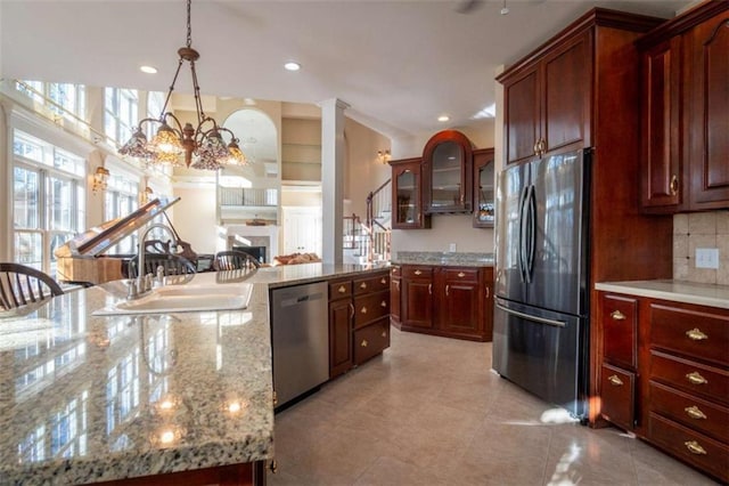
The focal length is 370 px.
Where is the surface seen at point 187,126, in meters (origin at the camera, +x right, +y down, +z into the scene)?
(-1.54, -1.02, 3.23)

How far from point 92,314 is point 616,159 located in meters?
2.87

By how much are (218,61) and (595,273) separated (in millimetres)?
3346

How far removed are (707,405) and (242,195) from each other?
34.4ft

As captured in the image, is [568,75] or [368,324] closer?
[568,75]

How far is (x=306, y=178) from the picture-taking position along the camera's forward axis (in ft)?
37.1

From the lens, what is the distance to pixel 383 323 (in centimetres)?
368

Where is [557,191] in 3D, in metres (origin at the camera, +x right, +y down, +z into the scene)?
(1.29, -0.35, 2.47)

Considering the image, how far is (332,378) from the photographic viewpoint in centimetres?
296

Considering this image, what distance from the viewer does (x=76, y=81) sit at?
368 cm

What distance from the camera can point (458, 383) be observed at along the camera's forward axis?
9.88 ft

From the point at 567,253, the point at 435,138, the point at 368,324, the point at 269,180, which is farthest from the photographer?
the point at 269,180

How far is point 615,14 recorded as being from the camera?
7.55ft

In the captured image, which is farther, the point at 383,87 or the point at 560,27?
the point at 383,87

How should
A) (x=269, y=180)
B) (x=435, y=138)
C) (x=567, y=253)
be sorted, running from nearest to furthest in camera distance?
1. (x=567, y=253)
2. (x=435, y=138)
3. (x=269, y=180)

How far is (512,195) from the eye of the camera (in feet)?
9.57

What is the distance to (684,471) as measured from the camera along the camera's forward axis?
1.85 m

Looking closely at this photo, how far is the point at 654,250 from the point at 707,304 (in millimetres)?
747

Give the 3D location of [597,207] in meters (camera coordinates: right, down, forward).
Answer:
(1.44, -0.22, 2.30)

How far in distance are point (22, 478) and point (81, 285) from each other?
3849 mm

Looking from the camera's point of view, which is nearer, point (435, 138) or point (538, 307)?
point (538, 307)

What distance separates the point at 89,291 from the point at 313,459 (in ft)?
4.81

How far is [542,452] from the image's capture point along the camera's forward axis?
6.66ft
